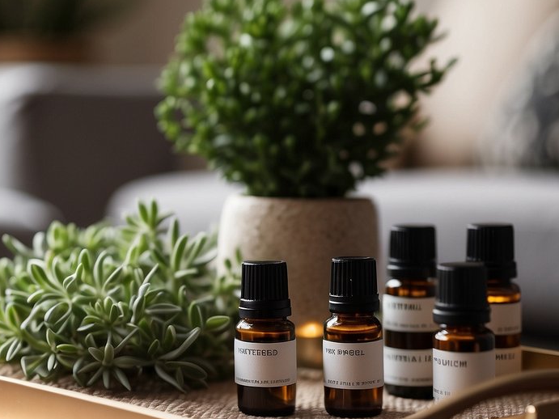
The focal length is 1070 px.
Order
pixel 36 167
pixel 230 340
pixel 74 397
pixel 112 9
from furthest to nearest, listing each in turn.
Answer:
pixel 112 9
pixel 36 167
pixel 230 340
pixel 74 397

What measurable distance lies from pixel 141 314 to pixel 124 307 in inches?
0.5

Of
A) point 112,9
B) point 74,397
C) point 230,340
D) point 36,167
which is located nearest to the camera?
point 74,397

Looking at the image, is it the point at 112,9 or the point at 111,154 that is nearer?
the point at 111,154

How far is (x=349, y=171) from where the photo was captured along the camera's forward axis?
0.88 meters

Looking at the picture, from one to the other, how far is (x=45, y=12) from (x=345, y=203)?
8.05 ft

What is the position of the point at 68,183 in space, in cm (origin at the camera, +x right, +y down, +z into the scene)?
(-42, -5, 209)

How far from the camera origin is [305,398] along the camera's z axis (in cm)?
74

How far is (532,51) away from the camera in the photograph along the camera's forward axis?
6.51ft

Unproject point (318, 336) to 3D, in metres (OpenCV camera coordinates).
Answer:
(0.03, 0.10, 0.86)

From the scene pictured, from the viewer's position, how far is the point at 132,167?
2.24m

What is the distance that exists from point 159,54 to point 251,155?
292 cm

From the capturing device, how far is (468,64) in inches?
83.7

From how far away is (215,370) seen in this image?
2.50ft

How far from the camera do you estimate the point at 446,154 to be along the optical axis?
216cm

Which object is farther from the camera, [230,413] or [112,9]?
[112,9]

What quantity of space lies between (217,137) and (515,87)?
3.81ft

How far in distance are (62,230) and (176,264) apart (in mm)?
109

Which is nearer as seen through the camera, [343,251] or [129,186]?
[343,251]

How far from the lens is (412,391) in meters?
0.73

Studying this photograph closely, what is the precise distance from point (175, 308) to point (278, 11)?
270 millimetres

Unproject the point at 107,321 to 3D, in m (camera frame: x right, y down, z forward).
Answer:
(-0.11, 0.07, 0.70)

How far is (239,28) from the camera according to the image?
889mm
